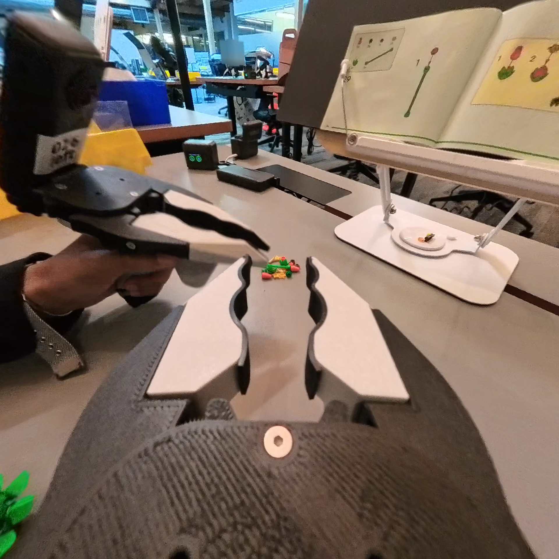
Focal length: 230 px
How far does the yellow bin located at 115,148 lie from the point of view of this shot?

Seen from the camera, the yellow bin located at 115,148 lies at a depth of 46.5 cm.

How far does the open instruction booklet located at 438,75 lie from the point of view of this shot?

Seen from the camera, the open instruction booklet located at 438,75 lies at a depth of 21.7 cm.

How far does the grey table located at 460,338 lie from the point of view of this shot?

Seen from the camera, the grey table located at 460,338 lies at a depth of 23.6 cm.

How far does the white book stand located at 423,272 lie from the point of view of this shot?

Seen from the camera, the white book stand located at 423,272 lies at a depth of 30.6 cm.

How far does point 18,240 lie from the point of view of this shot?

Seen from the camera, point 18,240 lies at a depth of 35.2 cm.

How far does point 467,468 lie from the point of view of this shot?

Seen from the camera, point 467,468 lies at a depth of 4.9 cm.

